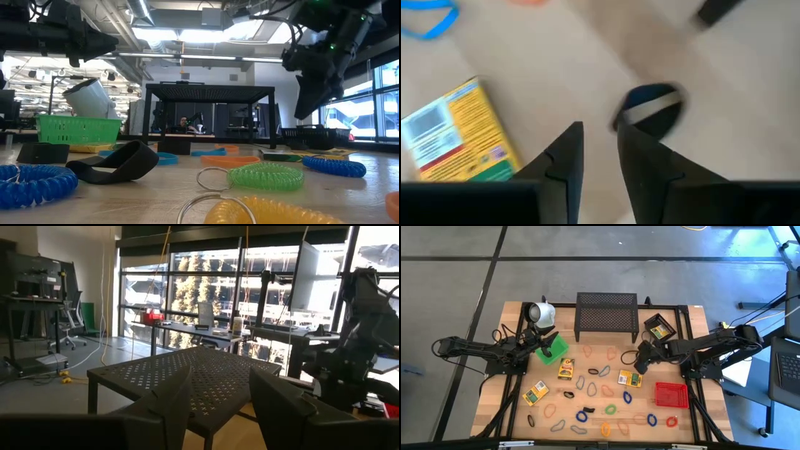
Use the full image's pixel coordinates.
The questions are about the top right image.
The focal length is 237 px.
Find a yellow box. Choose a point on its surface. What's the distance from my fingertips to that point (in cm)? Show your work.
Where the fingertips would meet: at (604, 132), depth ≈ 10.9 cm
Yellow box: at (459, 133), depth ≈ 17.0 cm
Forward = object depth − fingertip depth = 17.0 − 10.9 = 6.1 cm
Right of the fingertips ≈ -9.9 cm
Down from the fingertips ≈ 1.1 cm
Straight-line distance = √(forward² + right² + down²) = √(6.1² + (-9.9)² + 1.1²) = 11.7 cm
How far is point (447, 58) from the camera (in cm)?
19.2
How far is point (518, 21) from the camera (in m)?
0.190
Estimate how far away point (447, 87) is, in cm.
18.9
